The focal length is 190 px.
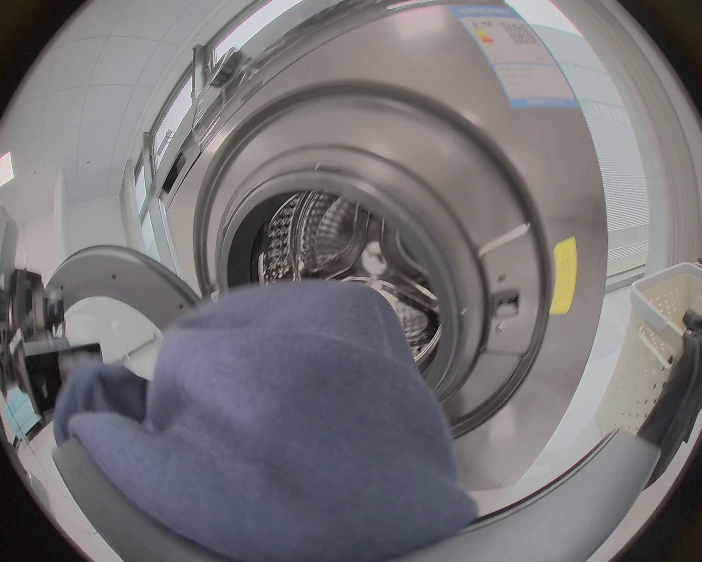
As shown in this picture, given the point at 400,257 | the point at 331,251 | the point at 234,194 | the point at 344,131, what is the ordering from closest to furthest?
the point at 344,131
the point at 234,194
the point at 400,257
the point at 331,251

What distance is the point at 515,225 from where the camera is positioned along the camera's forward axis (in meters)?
0.10

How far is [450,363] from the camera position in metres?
0.15

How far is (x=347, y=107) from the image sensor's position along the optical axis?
117 millimetres

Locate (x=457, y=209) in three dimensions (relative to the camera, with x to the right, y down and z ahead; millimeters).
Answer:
(75, -50, 119)

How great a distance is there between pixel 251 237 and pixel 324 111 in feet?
0.61

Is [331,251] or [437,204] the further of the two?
[331,251]

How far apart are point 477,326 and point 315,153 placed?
0.20 m

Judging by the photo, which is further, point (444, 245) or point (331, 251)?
point (331, 251)

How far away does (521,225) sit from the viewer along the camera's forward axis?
100 mm

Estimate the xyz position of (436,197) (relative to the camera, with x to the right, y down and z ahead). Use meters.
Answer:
(0.060, -0.060, 0.123)

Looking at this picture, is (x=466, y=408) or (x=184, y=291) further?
(x=184, y=291)

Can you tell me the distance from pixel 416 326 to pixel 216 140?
0.54 m

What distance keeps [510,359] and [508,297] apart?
0.205 feet

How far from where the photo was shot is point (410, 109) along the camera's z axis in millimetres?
102

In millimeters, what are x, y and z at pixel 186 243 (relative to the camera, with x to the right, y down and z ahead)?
(-287, -64, 262)

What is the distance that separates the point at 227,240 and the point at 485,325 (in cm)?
29.4

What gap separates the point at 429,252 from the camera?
132mm

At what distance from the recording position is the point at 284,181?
156 millimetres

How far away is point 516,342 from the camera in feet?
0.41

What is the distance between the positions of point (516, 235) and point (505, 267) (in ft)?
0.08

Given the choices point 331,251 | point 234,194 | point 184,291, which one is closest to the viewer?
point 234,194

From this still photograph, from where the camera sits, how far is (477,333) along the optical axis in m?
0.14
